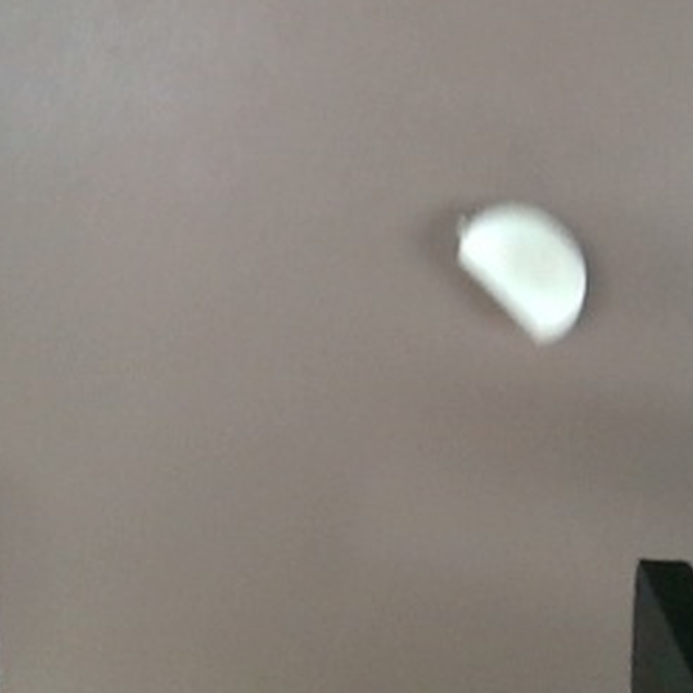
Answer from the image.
the bun real width ... 1.9 in.
longest side of the bun ... 2.6 in.
the bun depth estimate ... 20.0 in.
